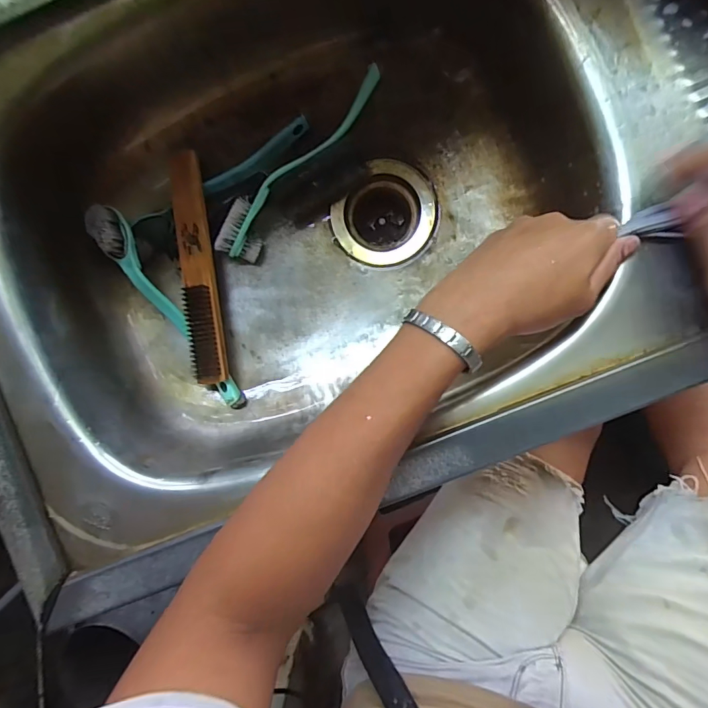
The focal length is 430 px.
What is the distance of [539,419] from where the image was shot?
0.991ft

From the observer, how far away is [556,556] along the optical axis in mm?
423

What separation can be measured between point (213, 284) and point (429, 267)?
22.1 centimetres

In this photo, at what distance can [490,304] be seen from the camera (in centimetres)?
25.5

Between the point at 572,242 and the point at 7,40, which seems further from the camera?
the point at 7,40

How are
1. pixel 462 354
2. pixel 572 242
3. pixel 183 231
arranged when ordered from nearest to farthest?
pixel 462 354 < pixel 572 242 < pixel 183 231

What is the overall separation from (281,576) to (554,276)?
24.3 centimetres

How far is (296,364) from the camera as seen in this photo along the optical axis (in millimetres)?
454

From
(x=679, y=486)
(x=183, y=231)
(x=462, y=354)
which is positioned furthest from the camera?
(x=679, y=486)

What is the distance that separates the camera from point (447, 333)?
0.819 ft

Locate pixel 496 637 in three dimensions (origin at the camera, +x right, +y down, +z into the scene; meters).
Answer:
(0.130, 0.258, 0.387)

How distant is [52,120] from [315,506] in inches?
15.60

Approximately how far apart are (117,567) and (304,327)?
0.860 ft

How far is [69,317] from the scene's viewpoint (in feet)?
1.27

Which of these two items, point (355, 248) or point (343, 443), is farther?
point (355, 248)

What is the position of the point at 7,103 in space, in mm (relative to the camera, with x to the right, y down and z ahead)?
(-282, -205, 353)

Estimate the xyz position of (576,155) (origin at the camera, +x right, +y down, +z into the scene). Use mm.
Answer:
(180, -160, 345)

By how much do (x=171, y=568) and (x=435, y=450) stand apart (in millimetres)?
219

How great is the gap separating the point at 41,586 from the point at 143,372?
190 millimetres

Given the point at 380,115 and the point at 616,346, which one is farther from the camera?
the point at 380,115

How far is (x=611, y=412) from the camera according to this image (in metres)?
0.30

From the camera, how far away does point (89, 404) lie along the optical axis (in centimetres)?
36.4

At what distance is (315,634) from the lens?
34.84 inches
